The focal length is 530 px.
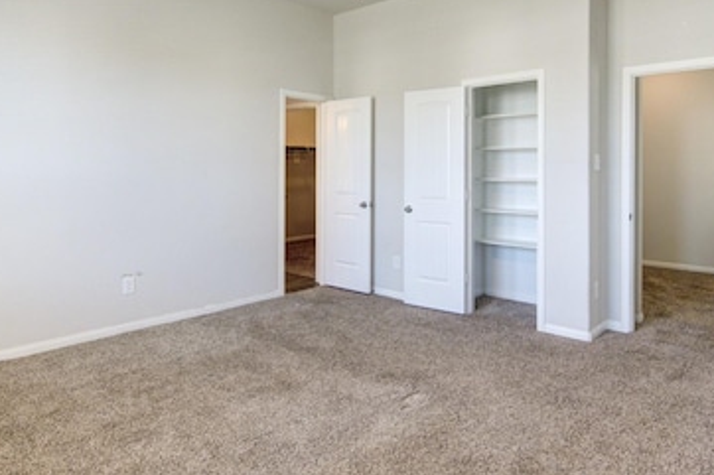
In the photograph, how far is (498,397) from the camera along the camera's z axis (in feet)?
10.4

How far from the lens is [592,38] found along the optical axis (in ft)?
13.2

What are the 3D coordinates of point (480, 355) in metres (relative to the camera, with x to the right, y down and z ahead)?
(0.84, 0.79, 3.85)

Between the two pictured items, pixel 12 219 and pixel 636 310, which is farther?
pixel 636 310

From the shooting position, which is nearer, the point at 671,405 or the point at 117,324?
the point at 671,405

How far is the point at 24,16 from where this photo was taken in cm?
338

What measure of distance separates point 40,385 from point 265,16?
3.63 meters

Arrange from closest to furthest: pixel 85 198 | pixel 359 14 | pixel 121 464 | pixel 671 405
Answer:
pixel 121 464
pixel 671 405
pixel 85 198
pixel 359 14

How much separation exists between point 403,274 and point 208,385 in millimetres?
2541

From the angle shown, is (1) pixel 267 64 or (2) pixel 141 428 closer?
(2) pixel 141 428

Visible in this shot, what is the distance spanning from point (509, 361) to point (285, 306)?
2.15 metres

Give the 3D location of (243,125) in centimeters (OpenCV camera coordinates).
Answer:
(-108, -108, 487)

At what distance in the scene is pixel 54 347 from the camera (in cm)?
379

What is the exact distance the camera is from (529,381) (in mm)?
3414

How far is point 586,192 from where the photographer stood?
4127 mm

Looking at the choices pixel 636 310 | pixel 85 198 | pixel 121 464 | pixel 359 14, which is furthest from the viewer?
pixel 359 14

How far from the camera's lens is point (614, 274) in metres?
4.46

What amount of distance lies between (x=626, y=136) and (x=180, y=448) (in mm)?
3862

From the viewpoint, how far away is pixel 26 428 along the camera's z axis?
270cm

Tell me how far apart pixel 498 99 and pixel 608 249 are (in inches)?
69.5

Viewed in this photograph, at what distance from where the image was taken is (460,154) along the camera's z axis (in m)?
4.79

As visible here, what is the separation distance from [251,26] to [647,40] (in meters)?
3.40

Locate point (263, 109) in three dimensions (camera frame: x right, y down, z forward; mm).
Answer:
(-923, -1264, 5020)
